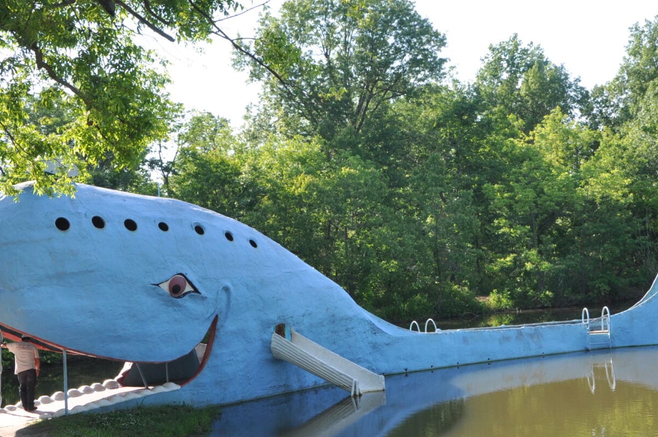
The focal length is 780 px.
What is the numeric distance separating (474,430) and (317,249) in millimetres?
18051

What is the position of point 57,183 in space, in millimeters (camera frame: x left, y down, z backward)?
(3385, -445, -10164)

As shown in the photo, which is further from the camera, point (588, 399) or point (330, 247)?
point (330, 247)

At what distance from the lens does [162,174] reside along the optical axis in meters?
34.5

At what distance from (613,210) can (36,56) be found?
107 feet

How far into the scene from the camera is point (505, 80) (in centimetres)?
5598

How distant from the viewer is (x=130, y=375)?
15.5 meters

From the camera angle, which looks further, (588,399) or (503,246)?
(503,246)

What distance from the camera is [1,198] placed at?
12.9m

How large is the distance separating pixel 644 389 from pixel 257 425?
7.33m

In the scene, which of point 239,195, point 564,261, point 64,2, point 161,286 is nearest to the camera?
point 64,2

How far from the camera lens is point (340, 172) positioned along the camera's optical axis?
101ft

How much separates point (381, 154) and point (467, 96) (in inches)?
212

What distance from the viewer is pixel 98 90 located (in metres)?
9.84

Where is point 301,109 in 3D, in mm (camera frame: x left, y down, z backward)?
(1417, -5762, -41659)

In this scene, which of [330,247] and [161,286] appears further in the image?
[330,247]

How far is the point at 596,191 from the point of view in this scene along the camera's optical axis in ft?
120

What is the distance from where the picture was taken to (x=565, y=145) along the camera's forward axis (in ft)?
137

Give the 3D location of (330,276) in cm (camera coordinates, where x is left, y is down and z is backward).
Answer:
(-8, 223, -3019)

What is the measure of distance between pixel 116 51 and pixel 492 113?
31700 millimetres

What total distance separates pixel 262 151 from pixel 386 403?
799 inches

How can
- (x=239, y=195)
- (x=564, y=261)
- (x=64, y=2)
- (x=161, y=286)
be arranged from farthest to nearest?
1. (x=564, y=261)
2. (x=239, y=195)
3. (x=161, y=286)
4. (x=64, y=2)

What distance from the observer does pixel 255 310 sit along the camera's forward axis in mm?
15120
